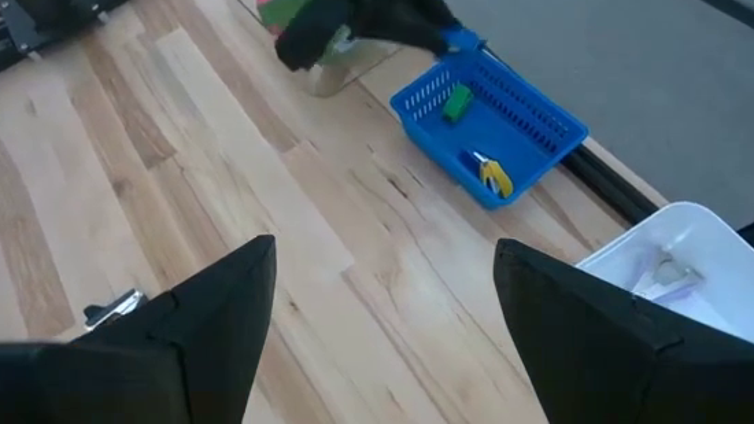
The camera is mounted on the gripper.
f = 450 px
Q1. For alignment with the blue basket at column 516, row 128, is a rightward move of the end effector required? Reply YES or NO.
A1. YES

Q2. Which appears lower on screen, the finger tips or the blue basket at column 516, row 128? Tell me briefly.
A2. In the photo, the finger tips appear lower than the blue basket at column 516, row 128.

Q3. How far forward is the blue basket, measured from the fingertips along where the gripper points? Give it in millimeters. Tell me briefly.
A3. 361 mm or so.

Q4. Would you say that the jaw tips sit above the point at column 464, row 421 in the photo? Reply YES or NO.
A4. YES.

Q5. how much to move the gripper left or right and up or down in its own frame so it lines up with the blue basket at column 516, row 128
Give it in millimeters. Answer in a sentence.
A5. Shift 169 mm right and 59 mm down.

